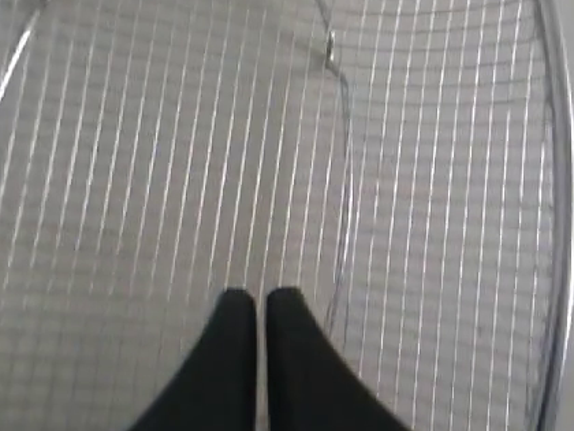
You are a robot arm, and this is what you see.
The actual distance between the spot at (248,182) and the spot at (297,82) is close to 41 millimeters.
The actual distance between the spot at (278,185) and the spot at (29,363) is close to 98 millimeters.
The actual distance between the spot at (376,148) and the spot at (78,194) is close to 108 millimeters.
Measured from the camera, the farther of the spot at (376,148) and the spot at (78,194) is the spot at (376,148).
